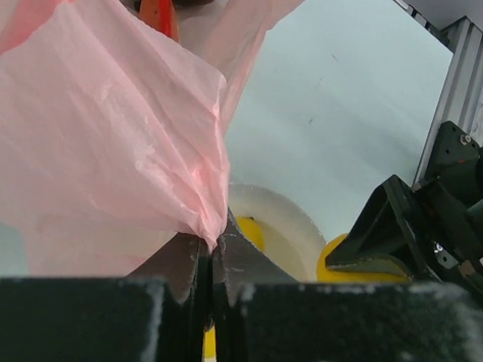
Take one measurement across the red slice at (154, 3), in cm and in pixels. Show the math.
Physical size ≈ 3.0 cm
Edge pixels: (141, 6), (172, 1)
Apparent size = √((172 - 141)² + (6 - 1)²) = 31 px
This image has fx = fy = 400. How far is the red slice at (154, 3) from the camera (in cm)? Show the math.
Depth = focal length · physical size / apparent size = 400 · 3.0 / 31 = 38.7 cm
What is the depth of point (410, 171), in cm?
51.4
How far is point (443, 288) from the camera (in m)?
0.035
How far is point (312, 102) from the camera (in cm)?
48.1
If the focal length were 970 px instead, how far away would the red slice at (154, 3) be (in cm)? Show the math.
Depth = focal length · physical size / apparent size = 970 · 3.0 / 31 = 93.9 cm
